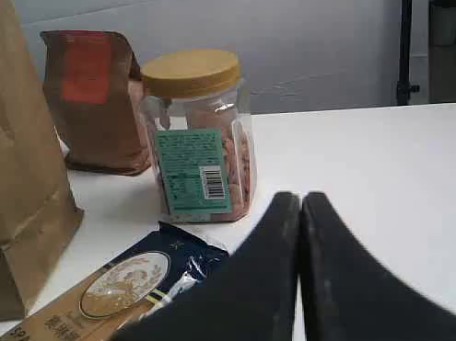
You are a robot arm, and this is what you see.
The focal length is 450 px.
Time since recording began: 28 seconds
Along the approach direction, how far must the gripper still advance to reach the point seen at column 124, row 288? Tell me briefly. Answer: 194 millimetres ahead.
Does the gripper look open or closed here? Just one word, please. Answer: Closed
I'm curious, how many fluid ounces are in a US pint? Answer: 16 fluid ounces
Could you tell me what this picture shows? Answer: A clear plastic jar with a tan lid stands on a white table among brown paper bags and a dark blue and brown package, with dark gripper fingers in the foreground.
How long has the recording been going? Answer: It has been going for 28 seconds.
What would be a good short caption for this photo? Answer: Packaged goods on a white table
